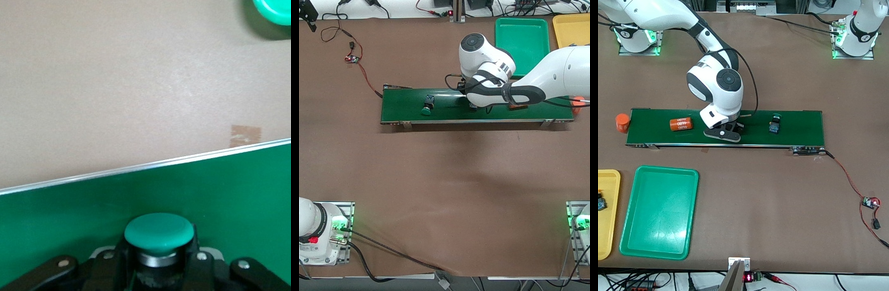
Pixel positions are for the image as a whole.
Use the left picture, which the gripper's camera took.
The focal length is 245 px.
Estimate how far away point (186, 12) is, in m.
0.217
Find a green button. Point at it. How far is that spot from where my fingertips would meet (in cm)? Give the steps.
Where the fingertips would meet: at (162, 238), depth ≈ 16.4 cm
Green button: at (159, 234), depth ≈ 13.3 cm
Forward = object depth - fingertip depth = 13.3 - 16.4 = -3.1 cm
Right of the fingertips ≈ 0.0 cm
Down from the fingertips ≈ -1.3 cm
Distance = sqrt(forward^2 + right^2 + down^2) = sqrt((-3.1)^2 + 0.0^2 + (-1.3)^2) = 3.4 cm
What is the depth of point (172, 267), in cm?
12.4
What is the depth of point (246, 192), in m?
0.160
